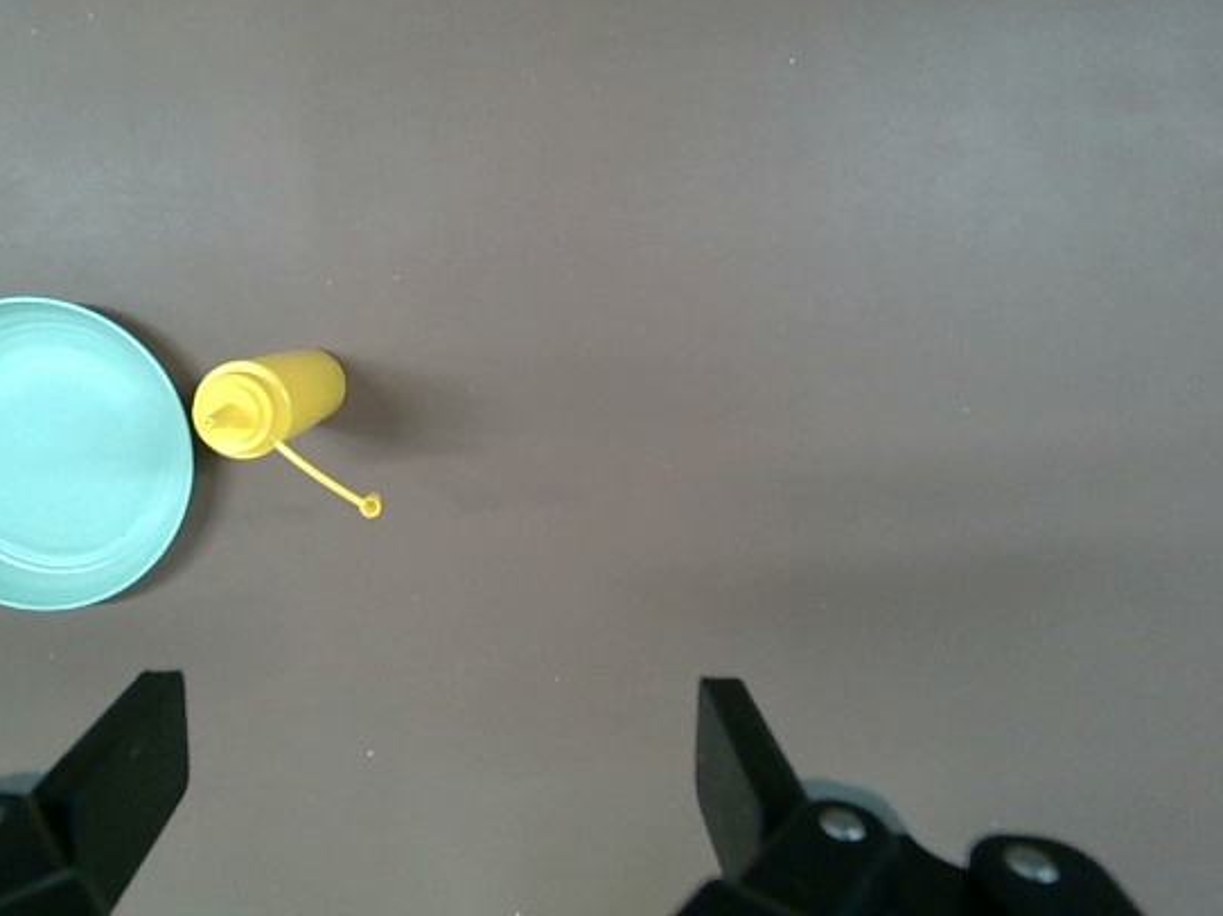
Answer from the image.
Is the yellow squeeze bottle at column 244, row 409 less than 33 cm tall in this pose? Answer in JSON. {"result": true}
